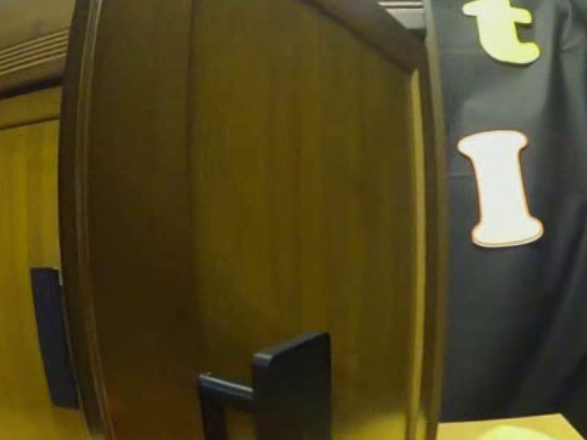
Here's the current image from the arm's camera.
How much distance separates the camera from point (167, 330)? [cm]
About 13.6cm
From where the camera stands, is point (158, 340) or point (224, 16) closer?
Point (158, 340)
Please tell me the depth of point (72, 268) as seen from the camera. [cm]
About 11.6cm
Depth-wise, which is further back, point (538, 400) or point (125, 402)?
Point (538, 400)
